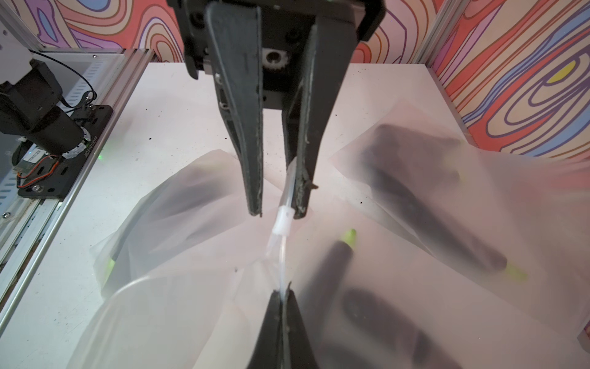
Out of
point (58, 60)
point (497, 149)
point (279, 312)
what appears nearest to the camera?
point (279, 312)

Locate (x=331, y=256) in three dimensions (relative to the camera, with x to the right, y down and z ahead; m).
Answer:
(0.067, 0.097, 0.294)

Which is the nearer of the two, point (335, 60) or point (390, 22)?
point (335, 60)

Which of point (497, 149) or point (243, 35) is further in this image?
point (497, 149)

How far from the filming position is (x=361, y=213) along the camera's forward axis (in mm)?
325

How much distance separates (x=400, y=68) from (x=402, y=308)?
51.5 centimetres

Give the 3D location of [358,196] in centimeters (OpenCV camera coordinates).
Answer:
(12.0, 1.8, 34.0)

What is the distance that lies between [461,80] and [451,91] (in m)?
0.030

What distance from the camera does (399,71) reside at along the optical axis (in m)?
0.517

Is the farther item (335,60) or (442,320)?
(442,320)

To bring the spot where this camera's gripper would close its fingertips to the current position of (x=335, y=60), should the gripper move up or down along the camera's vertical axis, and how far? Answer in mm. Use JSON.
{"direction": "up", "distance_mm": 106}

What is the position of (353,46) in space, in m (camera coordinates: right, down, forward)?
(0.033, -0.062, 0.100)

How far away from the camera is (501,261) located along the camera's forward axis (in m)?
0.283

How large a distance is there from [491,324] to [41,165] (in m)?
0.709

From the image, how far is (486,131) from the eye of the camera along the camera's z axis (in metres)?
0.403

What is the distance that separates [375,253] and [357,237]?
3.2 cm

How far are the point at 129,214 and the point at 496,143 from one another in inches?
25.65

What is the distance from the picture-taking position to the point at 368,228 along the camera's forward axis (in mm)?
314

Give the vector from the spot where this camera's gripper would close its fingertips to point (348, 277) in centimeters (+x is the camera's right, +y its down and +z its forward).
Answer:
(8.6, 6.8, 18.6)

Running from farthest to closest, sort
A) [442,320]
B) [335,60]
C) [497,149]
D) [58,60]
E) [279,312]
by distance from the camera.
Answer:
[58,60], [497,149], [442,320], [335,60], [279,312]

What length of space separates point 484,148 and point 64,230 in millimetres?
746

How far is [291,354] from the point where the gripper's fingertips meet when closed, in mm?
35

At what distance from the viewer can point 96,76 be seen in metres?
0.486

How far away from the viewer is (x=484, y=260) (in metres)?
0.288

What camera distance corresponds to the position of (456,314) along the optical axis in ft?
0.861

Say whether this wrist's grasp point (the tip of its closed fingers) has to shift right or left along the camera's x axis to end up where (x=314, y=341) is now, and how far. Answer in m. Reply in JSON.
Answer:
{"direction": "right", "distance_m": 0.035}

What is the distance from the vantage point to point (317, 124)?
0.327 feet
